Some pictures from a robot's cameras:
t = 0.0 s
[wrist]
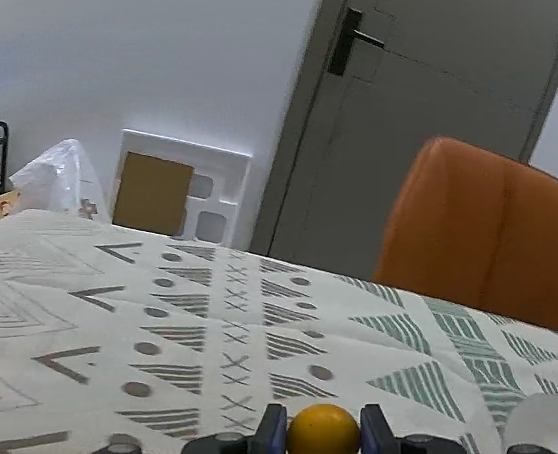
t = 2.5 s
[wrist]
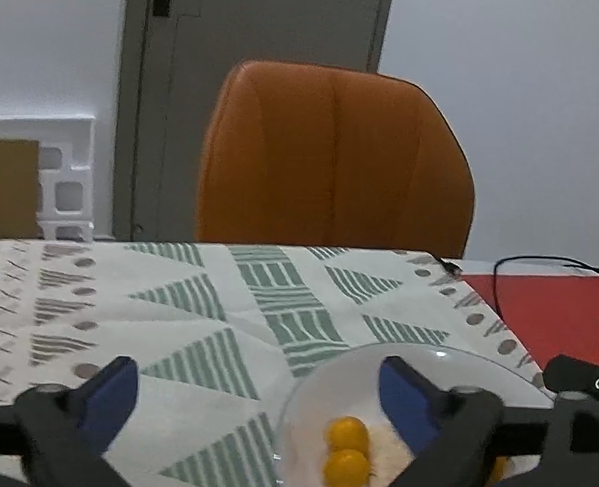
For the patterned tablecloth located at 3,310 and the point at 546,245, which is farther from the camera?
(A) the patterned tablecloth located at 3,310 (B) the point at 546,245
(B) the point at 546,245
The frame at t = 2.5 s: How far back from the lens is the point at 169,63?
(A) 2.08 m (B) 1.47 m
(B) 1.47 m
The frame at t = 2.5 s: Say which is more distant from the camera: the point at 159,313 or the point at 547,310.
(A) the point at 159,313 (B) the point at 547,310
(B) the point at 547,310
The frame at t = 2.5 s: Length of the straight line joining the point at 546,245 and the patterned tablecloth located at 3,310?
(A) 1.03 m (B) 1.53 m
(A) 1.03 m
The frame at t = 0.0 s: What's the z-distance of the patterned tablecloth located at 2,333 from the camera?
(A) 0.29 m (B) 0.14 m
(A) 0.29 m
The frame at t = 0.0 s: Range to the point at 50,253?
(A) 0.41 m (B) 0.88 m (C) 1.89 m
(A) 0.41 m
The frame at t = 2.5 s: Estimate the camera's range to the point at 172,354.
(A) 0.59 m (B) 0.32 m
(B) 0.32 m
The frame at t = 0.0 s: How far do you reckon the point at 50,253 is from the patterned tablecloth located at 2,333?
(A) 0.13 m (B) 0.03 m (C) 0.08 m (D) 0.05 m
(A) 0.13 m
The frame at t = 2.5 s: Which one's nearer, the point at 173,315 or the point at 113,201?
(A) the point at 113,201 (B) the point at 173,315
(B) the point at 173,315
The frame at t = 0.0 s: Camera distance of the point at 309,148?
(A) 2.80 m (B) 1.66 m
(B) 1.66 m
